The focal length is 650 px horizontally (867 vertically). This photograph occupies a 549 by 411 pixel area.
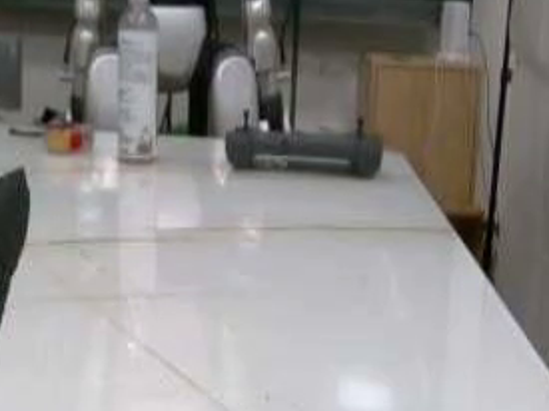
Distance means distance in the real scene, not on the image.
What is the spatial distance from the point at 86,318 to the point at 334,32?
7.062ft

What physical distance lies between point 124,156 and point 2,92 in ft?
5.124

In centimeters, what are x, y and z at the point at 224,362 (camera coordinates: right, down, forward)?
(-3.3, 7.6, 42.1)

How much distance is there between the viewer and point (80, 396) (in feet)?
1.229

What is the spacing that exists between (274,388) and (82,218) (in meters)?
0.335

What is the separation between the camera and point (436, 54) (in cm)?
250.2

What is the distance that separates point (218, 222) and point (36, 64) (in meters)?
2.251

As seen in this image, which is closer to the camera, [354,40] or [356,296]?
[356,296]

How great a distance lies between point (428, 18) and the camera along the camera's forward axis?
2.396 meters

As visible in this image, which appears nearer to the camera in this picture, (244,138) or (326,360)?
(326,360)

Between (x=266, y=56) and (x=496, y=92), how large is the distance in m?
1.298

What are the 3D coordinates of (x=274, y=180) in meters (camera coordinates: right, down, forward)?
(-0.001, -0.026, 0.840)

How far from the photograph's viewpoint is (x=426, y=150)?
229.3 cm

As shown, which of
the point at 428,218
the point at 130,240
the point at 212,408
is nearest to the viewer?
the point at 212,408

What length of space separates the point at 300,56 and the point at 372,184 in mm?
1724

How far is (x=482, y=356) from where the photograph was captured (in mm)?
454

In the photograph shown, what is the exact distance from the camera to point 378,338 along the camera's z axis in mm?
467

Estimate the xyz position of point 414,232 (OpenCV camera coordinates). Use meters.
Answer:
(0.144, 0.020, 0.683)

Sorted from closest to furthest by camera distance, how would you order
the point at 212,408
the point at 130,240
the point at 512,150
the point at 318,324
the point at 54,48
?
the point at 212,408 < the point at 318,324 < the point at 130,240 < the point at 512,150 < the point at 54,48

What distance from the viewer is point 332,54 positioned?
2526 millimetres

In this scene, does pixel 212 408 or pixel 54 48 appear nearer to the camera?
pixel 212 408

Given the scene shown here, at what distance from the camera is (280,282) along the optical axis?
545 mm

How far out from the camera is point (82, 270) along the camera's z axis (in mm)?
539
